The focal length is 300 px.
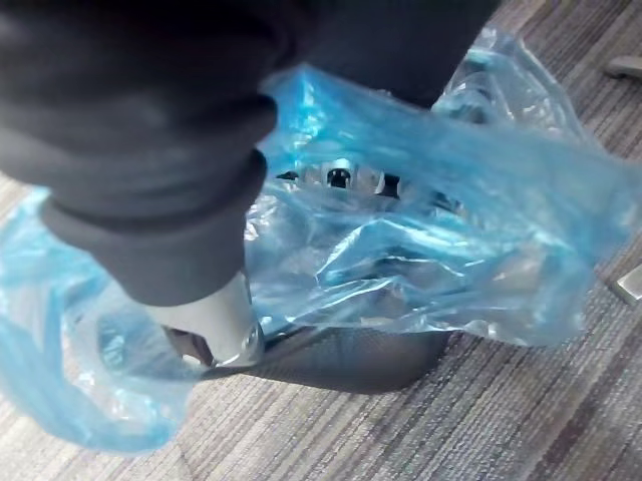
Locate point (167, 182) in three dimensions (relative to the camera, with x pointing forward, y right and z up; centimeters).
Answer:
(6.3, -3.0, 1.4)

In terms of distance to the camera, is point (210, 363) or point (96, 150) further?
point (210, 363)

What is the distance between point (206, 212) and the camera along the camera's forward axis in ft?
0.226

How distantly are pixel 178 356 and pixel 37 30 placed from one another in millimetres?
121

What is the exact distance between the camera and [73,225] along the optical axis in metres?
0.070

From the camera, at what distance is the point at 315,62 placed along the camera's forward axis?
0.116 metres

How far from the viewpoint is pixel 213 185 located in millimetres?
64

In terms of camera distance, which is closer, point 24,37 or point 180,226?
point 24,37

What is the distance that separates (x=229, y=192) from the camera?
6.7 centimetres

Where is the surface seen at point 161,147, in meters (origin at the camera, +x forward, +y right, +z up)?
(0.056, -0.028, 0.019)

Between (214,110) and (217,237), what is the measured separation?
1.37 inches

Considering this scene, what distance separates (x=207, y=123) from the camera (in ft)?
0.175

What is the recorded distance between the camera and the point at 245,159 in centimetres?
6.4

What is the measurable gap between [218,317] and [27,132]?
0.245 ft

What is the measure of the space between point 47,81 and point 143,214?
0.031 metres

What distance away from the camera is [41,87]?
43 mm

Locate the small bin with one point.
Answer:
(342, 361)

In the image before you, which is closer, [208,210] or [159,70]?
[159,70]
